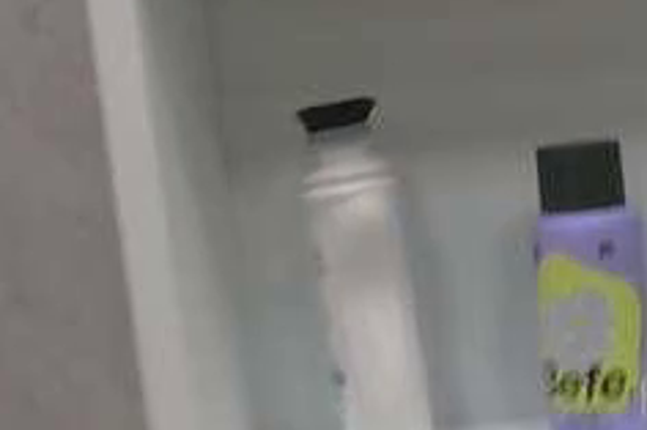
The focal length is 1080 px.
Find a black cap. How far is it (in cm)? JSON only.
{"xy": [579, 176], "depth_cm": 41.3}
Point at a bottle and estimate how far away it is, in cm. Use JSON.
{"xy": [349, 190], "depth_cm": 41.9}
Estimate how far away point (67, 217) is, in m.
0.49
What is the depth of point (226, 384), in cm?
44.5
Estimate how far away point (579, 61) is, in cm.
46.9
